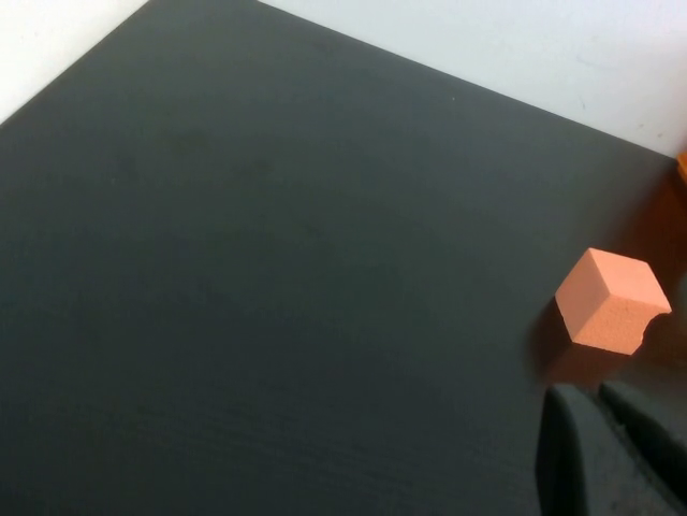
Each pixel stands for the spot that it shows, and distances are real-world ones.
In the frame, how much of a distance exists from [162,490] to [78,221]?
13.5 cm

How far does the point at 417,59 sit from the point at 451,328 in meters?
0.324

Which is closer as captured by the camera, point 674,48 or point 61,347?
point 61,347

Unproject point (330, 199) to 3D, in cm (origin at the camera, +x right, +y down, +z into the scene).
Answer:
(-0.6, -3.9, 36.8)

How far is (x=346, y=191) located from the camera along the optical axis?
37.9cm

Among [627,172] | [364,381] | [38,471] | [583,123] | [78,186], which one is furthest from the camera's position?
[583,123]

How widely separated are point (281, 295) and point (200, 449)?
8.9 centimetres

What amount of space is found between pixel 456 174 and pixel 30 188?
0.857 ft

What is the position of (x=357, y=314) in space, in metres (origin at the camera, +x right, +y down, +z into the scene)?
(0.008, 0.022, 0.305)

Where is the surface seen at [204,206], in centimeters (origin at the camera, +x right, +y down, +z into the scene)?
(-6.9, -3.0, 32.8)

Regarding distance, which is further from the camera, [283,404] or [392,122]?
[392,122]

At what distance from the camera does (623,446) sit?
8.8 cm

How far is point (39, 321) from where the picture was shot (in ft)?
0.809

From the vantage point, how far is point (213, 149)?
367 millimetres

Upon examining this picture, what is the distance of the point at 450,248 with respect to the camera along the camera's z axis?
14.54 inches

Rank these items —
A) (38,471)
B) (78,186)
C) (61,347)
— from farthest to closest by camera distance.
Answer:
(78,186) > (61,347) > (38,471)

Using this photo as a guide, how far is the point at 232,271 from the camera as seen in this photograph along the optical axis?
0.983 feet

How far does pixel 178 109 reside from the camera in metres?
0.387

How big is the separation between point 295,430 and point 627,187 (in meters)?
0.376

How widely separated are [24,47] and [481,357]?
31.1 cm

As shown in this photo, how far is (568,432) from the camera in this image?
0.309ft

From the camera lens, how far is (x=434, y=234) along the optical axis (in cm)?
37.5
